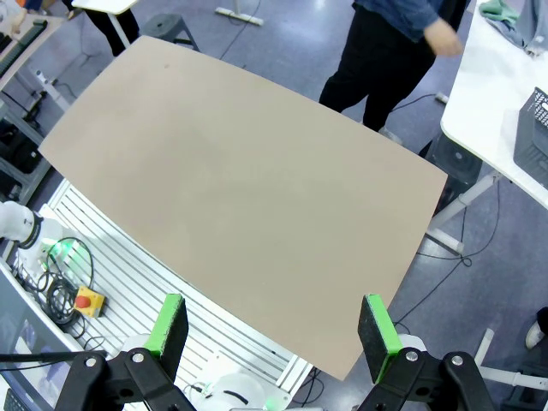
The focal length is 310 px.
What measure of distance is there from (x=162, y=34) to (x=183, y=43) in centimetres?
33.9

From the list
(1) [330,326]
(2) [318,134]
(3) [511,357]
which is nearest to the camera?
(1) [330,326]

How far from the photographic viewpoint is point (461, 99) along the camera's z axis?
0.852 metres

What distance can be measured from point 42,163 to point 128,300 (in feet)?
5.491

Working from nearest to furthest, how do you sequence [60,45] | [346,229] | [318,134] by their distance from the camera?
[346,229] → [318,134] → [60,45]

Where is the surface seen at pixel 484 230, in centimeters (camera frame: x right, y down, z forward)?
(127.1, 11.2, 159.2)

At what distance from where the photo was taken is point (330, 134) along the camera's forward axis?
0.814 m

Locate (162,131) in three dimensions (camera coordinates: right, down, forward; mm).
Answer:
(-329, -236, 844)

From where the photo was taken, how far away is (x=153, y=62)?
3.115 ft

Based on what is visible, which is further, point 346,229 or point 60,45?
point 60,45

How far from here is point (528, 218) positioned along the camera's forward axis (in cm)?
159.1

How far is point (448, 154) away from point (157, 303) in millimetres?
1342

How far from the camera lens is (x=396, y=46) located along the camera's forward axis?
2.729 ft

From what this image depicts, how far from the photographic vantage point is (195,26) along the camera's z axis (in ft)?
7.513

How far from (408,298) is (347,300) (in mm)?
1028

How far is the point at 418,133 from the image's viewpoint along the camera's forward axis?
1832 millimetres

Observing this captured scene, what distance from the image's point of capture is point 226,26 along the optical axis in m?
2.258

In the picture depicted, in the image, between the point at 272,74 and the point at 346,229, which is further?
the point at 272,74

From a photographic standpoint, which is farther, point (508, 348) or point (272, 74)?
point (272, 74)

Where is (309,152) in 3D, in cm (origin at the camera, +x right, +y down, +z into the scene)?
(8.9, -15.5, 79.6)

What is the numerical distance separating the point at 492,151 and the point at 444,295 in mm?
988

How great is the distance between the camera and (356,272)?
69.1 centimetres

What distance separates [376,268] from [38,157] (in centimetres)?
227.9
